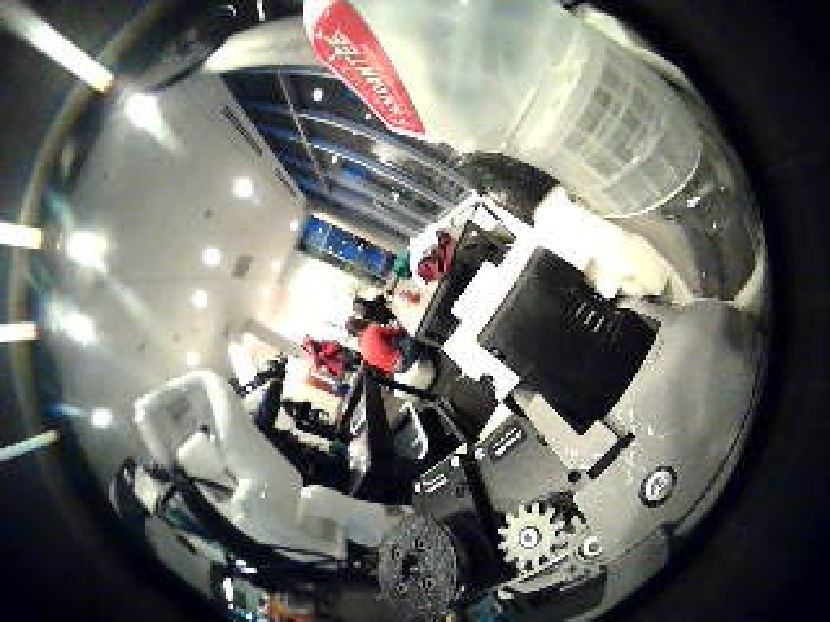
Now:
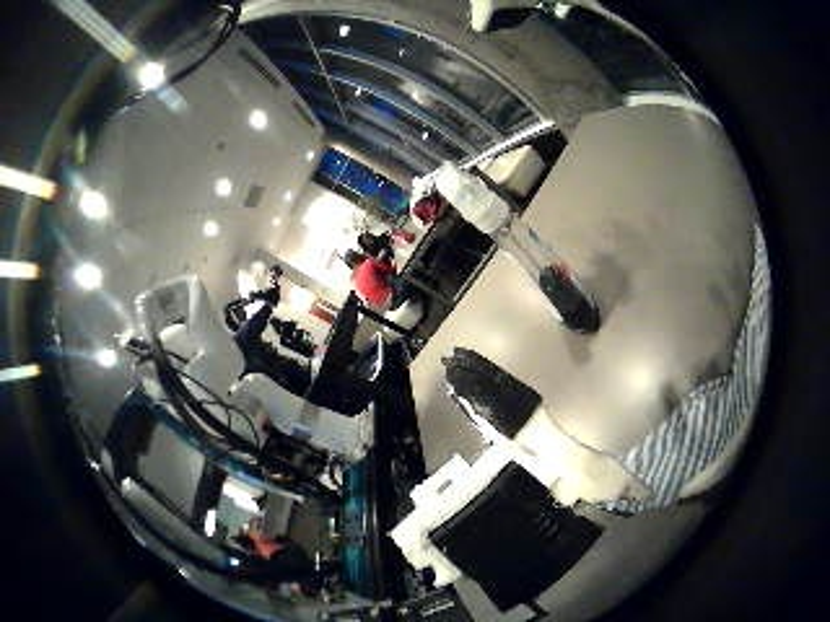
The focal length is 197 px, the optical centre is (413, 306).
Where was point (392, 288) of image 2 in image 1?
[401, 351]
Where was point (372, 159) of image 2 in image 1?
[352, 224]
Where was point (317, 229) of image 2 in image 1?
[305, 297]
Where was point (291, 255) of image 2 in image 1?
[282, 324]
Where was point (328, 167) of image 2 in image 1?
[311, 235]
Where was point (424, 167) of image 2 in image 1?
[404, 227]
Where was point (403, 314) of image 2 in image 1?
[415, 375]
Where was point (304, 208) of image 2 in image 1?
[291, 276]
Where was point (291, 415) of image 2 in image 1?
[375, 526]
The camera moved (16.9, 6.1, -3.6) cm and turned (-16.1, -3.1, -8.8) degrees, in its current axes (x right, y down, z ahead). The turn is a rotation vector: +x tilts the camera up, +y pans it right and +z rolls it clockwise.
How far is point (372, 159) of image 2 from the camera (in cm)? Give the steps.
In image 1: (352, 224)
Lens distortion: too large to triangulate
Estimated depth ≈ 491.0 cm
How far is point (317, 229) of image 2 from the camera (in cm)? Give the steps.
In image 1: (305, 297)
Lens distortion: too large to triangulate
Estimated depth ≈ 579.4 cm
